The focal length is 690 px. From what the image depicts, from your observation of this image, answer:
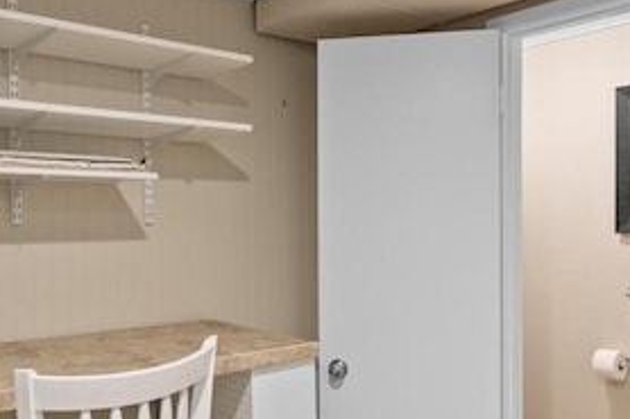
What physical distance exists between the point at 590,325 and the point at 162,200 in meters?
2.11

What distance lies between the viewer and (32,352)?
2.04 meters

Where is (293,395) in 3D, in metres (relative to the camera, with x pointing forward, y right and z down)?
(2.00, -0.06, 0.54)

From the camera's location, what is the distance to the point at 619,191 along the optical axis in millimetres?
3150

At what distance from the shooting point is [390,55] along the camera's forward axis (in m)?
2.49

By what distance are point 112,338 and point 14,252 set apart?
0.40 m

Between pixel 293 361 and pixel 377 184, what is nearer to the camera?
pixel 293 361

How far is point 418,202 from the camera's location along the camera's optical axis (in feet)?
8.00

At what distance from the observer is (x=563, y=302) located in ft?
11.1

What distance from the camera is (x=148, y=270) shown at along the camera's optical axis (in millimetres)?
2469

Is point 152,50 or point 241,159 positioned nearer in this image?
point 152,50

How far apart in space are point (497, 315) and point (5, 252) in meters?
1.61

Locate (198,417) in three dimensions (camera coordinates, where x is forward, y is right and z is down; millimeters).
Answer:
(1640, -272, 495)

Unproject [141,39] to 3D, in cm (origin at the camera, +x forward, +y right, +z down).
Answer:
(214, -52, -52)

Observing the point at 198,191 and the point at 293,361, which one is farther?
the point at 198,191

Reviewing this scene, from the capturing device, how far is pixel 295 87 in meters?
2.89

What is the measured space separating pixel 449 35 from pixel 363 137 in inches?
18.7

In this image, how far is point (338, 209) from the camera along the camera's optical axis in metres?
2.56

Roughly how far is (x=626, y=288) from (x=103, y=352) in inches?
92.2

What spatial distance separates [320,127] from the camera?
258 centimetres

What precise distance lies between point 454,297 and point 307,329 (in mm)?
777
